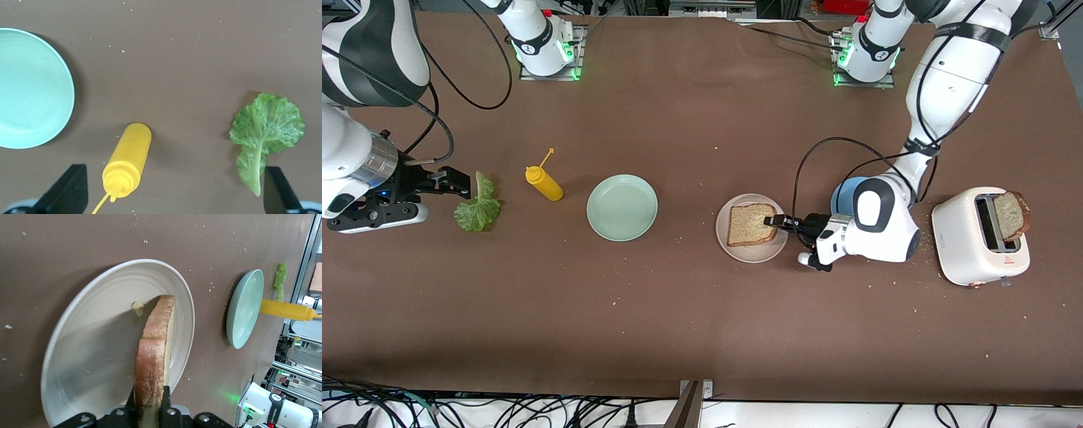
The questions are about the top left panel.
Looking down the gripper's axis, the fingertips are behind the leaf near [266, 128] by 0.327 m.
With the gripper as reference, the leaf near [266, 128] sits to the right.
